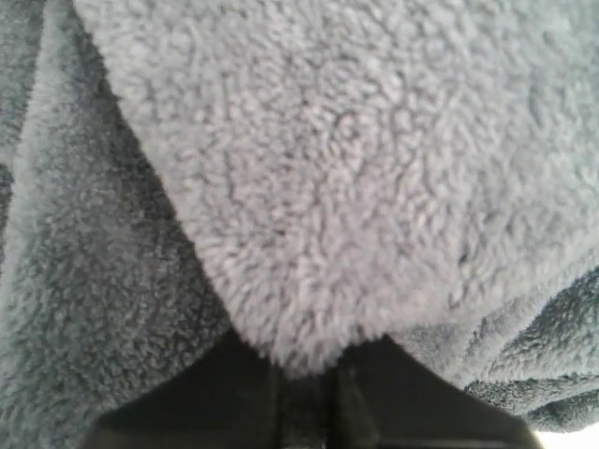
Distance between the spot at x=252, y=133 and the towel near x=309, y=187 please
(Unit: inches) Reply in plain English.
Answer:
They're about 0.6 inches apart.
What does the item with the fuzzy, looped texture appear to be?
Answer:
It appears to be a plush cloth, such as a towel or a blanket.
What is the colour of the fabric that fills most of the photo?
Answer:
The fabric is grey.
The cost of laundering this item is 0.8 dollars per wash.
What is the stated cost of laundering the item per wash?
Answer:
The stated cost is 0.8 dollars per wash.
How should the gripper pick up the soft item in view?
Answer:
It should pinch a raised fold of the fabric between its jaws and lift slowly.
